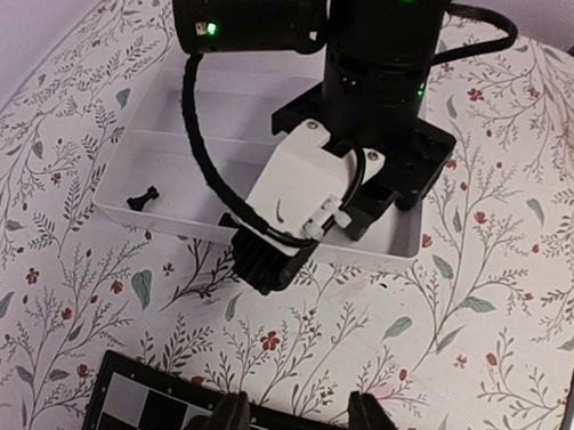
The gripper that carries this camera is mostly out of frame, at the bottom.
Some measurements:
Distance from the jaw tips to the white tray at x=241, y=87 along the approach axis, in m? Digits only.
0.337
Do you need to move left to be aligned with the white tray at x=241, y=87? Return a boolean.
true
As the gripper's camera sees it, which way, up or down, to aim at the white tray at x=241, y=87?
up
